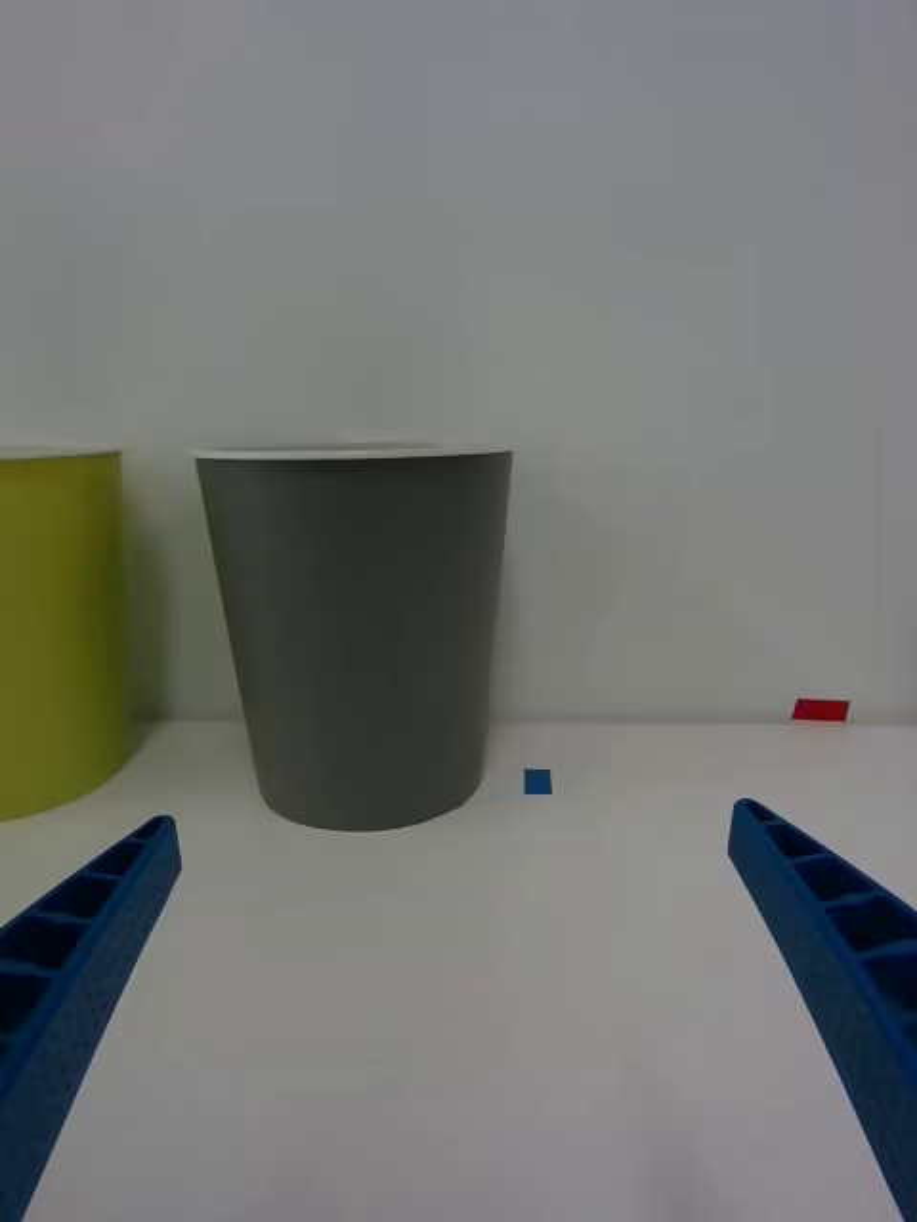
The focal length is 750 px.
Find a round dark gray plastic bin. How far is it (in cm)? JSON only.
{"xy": [363, 650], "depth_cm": 41.7}
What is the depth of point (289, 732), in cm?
44.5
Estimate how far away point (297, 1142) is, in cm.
26.0
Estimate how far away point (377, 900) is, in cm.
39.2
